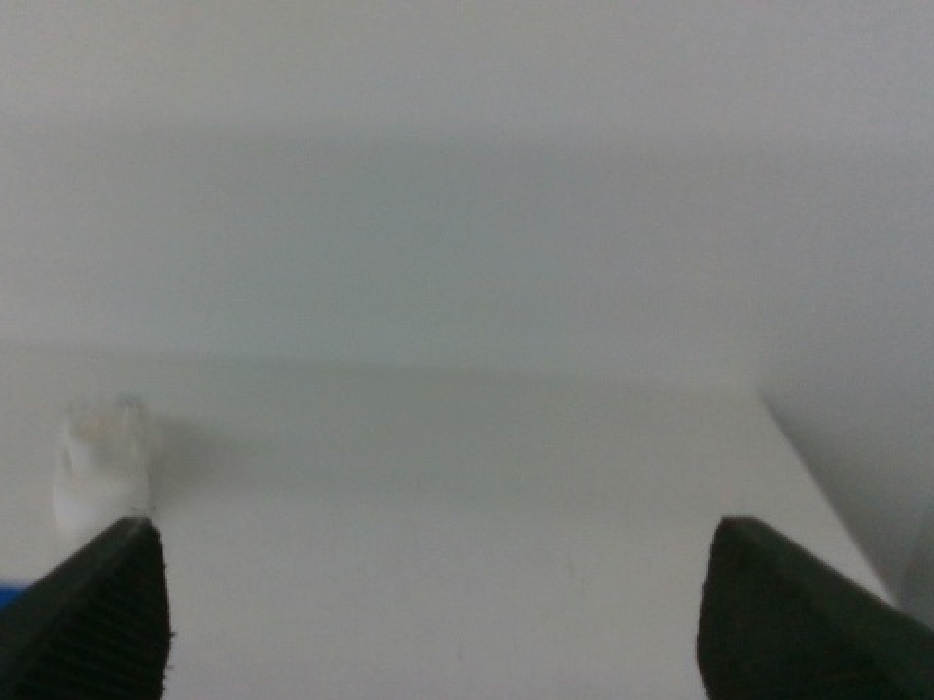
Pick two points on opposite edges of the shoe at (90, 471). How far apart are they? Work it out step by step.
Real span ≈ 4.9 cm
Edge pixels: (56, 468), (151, 477)
Span in the image = √((151 - 56)² + (477 - 468)²) = 95 px
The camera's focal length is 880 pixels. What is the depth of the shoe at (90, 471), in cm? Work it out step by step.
Distance = focal length · real span / span in the image = 880 · 4.9 / 95 = 45.4 cm
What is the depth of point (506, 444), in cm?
56.3
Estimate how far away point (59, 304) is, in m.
0.678
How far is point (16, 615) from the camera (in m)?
0.089
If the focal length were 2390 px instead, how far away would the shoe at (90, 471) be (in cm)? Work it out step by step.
Distance = focal length · real span / span in the image = 2390 · 4.9 / 95 = 123.3 cm
